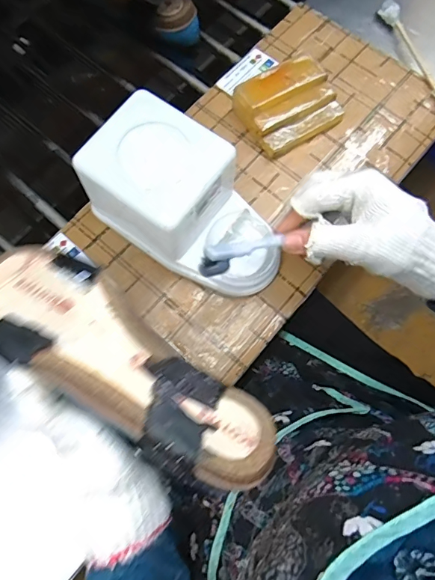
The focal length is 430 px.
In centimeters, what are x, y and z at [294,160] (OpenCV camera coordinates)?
(8.4, -14.2, 46.7)

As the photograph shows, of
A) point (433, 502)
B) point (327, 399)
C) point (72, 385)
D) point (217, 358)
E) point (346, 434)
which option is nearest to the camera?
point (433, 502)

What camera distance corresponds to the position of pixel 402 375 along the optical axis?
22.49 inches

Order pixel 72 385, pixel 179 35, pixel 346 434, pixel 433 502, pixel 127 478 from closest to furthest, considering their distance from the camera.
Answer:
pixel 433 502 → pixel 72 385 → pixel 127 478 → pixel 346 434 → pixel 179 35

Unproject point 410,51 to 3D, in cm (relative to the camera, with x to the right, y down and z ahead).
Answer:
(23.6, -29.2, 51.9)

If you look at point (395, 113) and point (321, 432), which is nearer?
point (321, 432)

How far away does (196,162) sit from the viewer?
0.352m

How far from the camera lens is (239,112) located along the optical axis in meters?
0.478

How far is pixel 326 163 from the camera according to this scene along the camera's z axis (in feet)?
1.538

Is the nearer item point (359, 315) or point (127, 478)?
point (127, 478)

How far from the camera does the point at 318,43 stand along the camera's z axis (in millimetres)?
510

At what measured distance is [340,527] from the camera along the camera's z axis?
201 mm

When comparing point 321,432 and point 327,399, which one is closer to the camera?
point 321,432

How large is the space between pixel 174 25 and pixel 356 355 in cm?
49.2

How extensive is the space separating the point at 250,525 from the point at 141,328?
0.535 ft

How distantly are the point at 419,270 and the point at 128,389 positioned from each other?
0.222m

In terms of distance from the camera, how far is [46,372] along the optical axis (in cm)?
24.8

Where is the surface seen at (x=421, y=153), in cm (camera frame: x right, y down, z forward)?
(22.5, -15.1, 47.8)

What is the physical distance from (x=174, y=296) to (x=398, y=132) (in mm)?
311

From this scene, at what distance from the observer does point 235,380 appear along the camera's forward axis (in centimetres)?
40.6

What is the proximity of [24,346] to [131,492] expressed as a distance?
0.114m

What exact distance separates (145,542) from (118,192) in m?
0.246

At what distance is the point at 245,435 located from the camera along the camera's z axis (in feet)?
0.876
